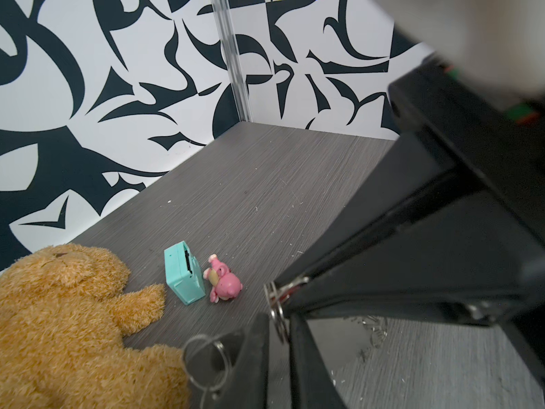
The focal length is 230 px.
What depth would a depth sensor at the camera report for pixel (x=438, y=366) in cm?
about 23.8 cm
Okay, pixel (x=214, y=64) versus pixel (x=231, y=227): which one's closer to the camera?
pixel (x=231, y=227)
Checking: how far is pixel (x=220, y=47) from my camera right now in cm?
about 70.6 cm
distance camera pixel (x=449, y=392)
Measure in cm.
about 22.2 cm
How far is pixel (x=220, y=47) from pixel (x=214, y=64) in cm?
about 5.6 cm
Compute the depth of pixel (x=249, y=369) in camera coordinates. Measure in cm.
about 6.6 cm
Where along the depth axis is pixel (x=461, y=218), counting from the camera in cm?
about 5.4 cm
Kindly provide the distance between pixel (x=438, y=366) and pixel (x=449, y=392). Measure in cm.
about 2.0 cm
